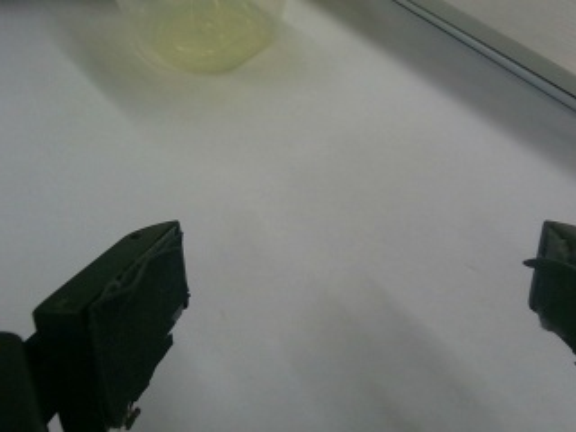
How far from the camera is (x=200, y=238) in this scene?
0.518ft

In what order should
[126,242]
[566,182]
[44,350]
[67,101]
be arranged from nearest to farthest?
[44,350] < [126,242] < [566,182] < [67,101]

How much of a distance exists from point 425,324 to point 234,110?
13.0cm

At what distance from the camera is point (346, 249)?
153 millimetres

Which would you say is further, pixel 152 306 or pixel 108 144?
pixel 108 144

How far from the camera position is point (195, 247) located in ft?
0.512

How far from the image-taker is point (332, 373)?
0.130 metres

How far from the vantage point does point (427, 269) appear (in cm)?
14.7

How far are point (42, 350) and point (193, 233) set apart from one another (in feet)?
0.317

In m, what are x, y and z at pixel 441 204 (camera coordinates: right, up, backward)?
(0.066, 0.005, -0.161)

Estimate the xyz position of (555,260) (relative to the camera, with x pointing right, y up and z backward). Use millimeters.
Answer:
(58, -10, -79)

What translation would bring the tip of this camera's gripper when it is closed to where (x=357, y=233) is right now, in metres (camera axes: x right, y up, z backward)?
(0.009, 0.000, -0.045)

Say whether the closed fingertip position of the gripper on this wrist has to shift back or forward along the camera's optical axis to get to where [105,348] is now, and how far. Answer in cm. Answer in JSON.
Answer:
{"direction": "back", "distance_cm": 4.5}

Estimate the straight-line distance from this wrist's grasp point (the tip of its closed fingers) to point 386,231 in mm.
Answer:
49

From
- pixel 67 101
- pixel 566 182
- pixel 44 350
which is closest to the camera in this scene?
pixel 44 350

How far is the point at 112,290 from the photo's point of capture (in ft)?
0.226

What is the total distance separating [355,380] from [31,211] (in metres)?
0.143

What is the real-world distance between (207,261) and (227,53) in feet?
0.405

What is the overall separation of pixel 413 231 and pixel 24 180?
164mm

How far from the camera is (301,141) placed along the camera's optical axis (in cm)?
18.2

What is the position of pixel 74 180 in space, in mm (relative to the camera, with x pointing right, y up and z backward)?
(-90, 15, -174)

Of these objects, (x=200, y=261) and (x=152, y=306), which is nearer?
(x=152, y=306)

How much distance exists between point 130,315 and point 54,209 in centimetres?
11.7

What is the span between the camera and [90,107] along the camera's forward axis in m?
0.197

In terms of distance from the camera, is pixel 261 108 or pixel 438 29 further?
pixel 438 29

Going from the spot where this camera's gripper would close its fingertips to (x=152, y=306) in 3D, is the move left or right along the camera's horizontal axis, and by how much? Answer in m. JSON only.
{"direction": "left", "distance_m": 0.046}

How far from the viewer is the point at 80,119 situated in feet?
0.632
